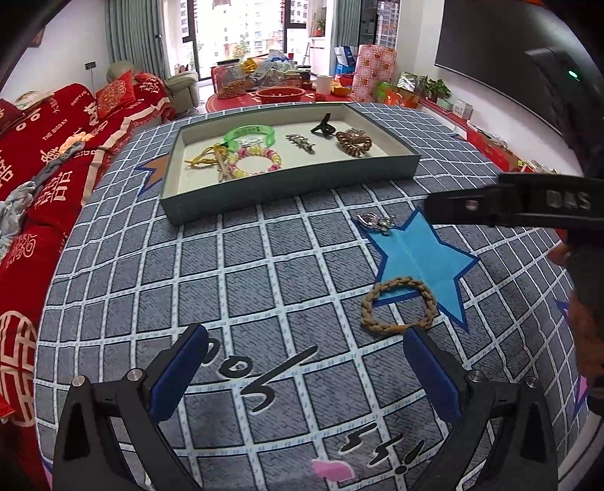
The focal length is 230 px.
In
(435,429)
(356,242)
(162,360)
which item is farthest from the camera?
(356,242)

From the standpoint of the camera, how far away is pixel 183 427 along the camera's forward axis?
102 mm

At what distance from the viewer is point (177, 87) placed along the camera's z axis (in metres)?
1.57

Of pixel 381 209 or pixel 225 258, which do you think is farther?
pixel 381 209

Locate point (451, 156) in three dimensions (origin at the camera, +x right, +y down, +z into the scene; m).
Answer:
(0.261, -0.181, 0.326)

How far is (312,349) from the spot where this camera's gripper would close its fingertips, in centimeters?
2.5

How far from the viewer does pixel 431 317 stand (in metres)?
0.15

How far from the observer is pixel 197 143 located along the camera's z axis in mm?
311

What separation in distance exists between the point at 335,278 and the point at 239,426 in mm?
123

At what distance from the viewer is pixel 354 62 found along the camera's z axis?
2.17 metres

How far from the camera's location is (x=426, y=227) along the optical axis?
0.21 metres

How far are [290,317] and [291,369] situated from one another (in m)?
0.04

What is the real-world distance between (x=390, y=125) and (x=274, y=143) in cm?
25.6

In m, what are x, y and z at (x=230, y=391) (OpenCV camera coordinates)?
(-0.045, 0.081, 0.121)

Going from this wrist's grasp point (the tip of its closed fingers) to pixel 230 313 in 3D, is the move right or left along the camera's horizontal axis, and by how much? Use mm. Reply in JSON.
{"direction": "left", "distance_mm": 51}

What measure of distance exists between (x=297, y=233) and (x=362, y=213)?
6.7 centimetres

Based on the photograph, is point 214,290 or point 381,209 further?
point 381,209

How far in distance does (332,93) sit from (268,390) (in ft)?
3.99

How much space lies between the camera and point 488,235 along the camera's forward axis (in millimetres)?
210

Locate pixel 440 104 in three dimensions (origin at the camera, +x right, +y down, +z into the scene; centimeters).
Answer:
(132.0, -149.7, 160.8)

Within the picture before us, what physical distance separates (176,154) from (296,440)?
0.33 meters

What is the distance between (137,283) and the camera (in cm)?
16.3

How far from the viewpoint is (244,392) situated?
0.12 metres

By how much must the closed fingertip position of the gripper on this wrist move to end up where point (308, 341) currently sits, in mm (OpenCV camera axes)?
(3, 18, 12)

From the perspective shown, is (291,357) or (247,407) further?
(291,357)

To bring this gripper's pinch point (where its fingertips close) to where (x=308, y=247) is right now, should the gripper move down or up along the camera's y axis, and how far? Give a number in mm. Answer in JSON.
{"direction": "up", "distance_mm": 43}

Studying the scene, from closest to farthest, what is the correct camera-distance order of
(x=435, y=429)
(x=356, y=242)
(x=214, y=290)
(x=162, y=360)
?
(x=162, y=360)
(x=435, y=429)
(x=214, y=290)
(x=356, y=242)
